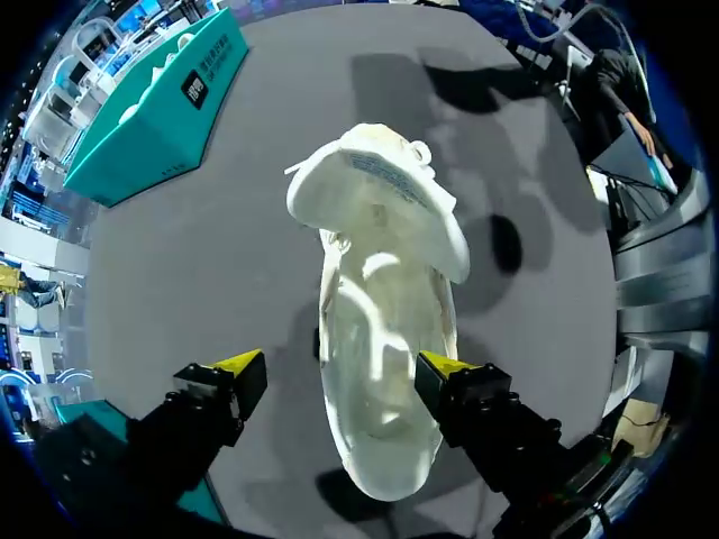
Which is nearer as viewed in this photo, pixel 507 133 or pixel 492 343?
pixel 492 343

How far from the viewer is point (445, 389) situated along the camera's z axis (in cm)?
7.4

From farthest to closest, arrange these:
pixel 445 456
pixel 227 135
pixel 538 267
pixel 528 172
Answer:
1. pixel 227 135
2. pixel 528 172
3. pixel 538 267
4. pixel 445 456

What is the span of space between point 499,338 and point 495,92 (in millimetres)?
372

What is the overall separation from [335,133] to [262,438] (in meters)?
0.36

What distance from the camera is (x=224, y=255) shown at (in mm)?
237

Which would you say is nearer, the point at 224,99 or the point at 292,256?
the point at 292,256

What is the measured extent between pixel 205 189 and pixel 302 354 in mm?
240

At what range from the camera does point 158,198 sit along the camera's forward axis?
0.27 meters

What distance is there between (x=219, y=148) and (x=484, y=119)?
0.37m

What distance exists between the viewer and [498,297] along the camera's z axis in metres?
0.20

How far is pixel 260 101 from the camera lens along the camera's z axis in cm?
27.8

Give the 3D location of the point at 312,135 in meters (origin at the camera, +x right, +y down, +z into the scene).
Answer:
(-0.048, -0.163, 0.255)

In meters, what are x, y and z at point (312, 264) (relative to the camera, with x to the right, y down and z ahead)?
(-0.038, -0.004, 0.226)

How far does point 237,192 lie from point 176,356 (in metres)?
0.22

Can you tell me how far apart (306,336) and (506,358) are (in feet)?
0.67

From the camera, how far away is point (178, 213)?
0.836ft

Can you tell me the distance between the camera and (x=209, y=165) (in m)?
0.26

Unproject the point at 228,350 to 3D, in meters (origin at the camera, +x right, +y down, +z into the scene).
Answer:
(-0.131, 0.087, 0.218)

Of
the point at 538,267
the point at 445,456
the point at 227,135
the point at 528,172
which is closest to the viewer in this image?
the point at 445,456

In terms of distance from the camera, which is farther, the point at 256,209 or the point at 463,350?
the point at 256,209

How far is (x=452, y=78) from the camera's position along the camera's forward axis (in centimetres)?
26.2

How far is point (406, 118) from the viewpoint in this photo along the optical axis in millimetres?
250
